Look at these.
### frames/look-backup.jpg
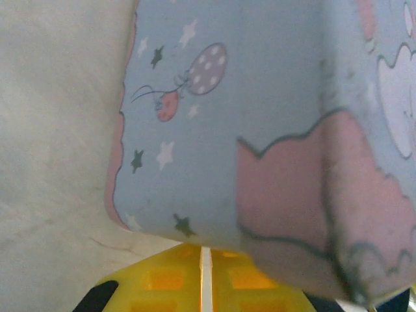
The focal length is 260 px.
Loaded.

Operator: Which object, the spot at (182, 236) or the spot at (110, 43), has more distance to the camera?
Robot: The spot at (110, 43)
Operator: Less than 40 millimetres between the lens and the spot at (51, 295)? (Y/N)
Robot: N
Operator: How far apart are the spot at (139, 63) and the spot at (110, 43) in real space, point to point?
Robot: 19 millimetres
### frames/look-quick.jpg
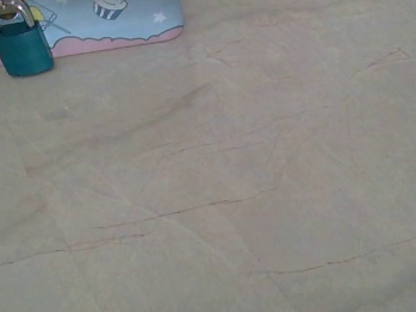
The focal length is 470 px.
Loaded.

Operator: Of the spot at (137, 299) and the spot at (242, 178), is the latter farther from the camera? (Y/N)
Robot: Y
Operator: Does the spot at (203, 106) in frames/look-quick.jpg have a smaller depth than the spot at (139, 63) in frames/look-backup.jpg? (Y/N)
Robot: N
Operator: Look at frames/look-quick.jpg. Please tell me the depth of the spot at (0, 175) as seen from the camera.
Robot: 209 millimetres
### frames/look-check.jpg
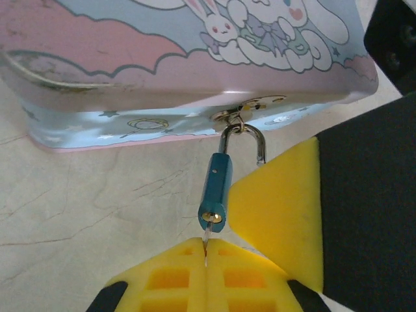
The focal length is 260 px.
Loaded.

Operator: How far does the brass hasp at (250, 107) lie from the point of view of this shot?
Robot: 108 millimetres
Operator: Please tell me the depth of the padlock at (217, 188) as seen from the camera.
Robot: 97 millimetres
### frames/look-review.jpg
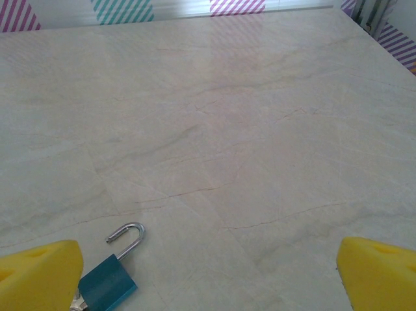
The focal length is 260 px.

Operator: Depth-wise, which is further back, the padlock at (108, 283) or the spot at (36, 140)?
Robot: The spot at (36, 140)
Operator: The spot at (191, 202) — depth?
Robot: 184 millimetres
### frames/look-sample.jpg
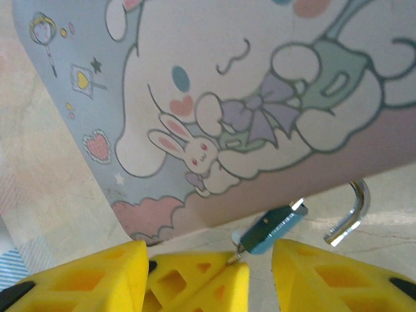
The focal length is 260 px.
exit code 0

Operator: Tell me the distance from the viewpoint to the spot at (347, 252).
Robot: 140 millimetres
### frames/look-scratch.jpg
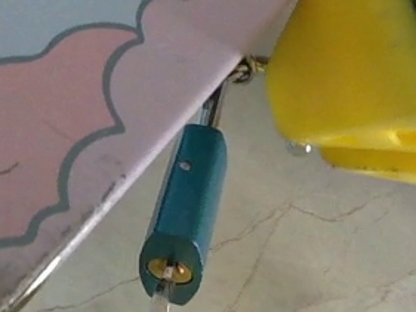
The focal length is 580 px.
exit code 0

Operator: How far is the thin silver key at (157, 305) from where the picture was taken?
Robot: 94 millimetres
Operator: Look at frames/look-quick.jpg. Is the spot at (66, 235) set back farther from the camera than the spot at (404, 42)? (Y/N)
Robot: N
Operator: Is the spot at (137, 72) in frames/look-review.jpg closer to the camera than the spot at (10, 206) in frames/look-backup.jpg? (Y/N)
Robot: N
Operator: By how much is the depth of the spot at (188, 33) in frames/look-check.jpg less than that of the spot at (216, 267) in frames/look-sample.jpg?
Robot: 28 millimetres
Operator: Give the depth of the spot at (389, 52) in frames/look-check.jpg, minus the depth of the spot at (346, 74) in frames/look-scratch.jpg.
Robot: 32 millimetres
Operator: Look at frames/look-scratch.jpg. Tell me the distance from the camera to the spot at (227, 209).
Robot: 160 millimetres
